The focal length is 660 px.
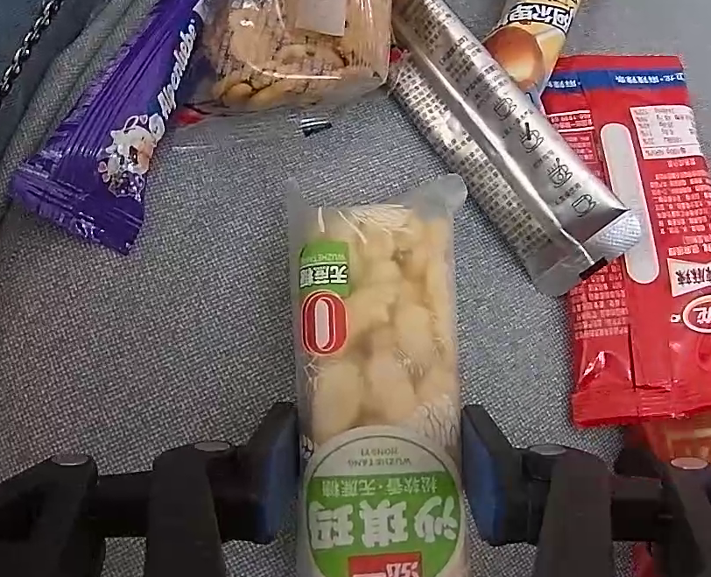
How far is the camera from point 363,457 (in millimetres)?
139

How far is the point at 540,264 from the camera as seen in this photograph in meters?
0.203

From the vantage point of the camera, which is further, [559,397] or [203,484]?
[559,397]

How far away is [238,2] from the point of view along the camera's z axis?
0.581ft

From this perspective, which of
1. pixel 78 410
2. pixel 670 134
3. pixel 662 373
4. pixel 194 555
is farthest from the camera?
pixel 670 134

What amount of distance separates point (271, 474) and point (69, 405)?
0.299ft

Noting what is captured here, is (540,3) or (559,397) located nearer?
(559,397)

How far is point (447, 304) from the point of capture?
15.6cm

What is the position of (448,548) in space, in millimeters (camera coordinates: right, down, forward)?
(21, 59, 139)

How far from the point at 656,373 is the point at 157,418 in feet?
0.496

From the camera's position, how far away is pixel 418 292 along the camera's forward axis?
0.505 ft

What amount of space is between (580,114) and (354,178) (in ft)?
0.287

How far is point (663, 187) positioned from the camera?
206 millimetres

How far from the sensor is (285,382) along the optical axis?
0.604ft

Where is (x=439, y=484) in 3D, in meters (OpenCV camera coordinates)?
(0.018, 0.043, 0.139)

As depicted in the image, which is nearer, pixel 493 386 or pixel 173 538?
pixel 173 538

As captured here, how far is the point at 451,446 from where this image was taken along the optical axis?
142 millimetres

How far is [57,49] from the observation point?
0.185m

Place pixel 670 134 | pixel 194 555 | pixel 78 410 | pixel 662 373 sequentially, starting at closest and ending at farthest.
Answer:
pixel 194 555 < pixel 78 410 < pixel 662 373 < pixel 670 134

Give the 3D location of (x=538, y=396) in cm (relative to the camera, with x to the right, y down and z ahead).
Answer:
(5.7, 3.4, 19.8)

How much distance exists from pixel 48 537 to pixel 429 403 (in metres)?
0.092

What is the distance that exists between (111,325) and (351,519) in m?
0.089

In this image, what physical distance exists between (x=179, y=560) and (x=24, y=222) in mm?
144
